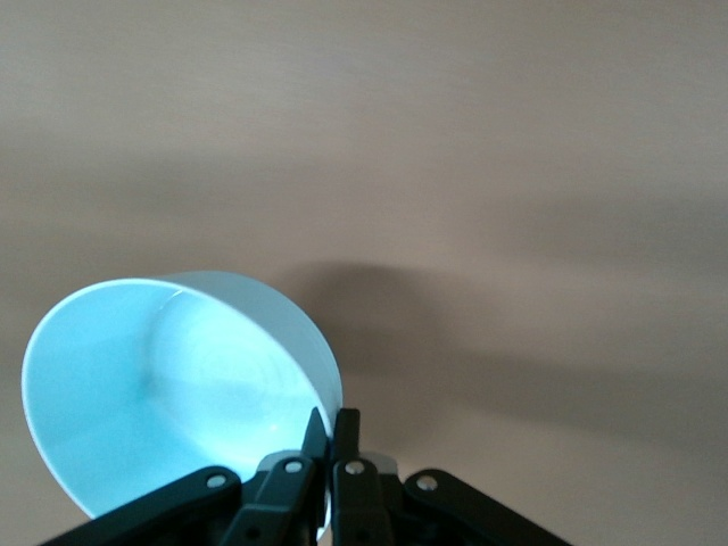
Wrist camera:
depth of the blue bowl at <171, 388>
7.4 inches
